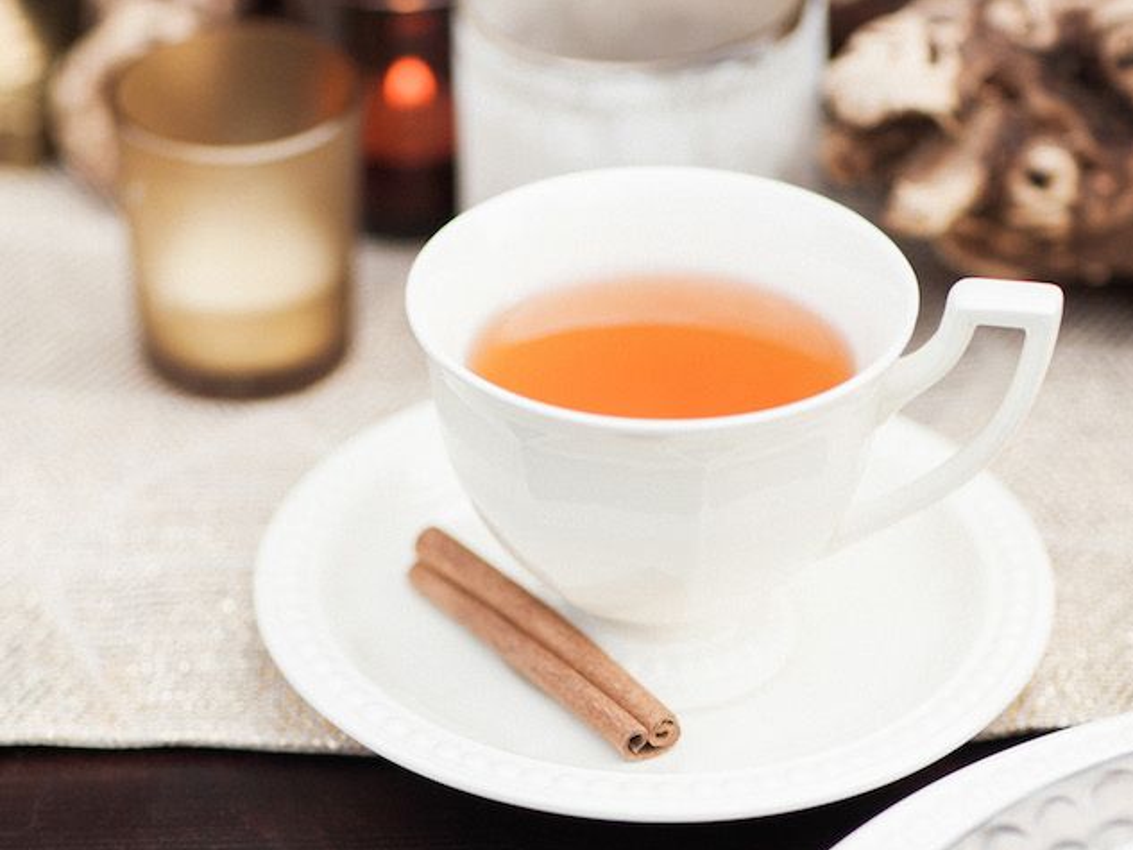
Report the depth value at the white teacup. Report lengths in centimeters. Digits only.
48.3
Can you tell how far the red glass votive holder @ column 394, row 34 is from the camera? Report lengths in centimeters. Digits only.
65.9
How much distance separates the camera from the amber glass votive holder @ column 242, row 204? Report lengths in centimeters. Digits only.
60.8
